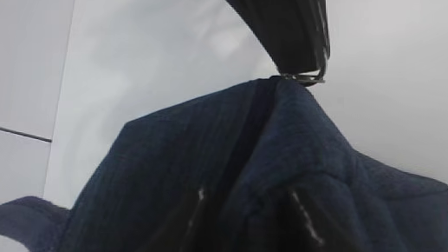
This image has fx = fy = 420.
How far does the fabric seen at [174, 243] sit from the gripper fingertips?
About 3.7 cm

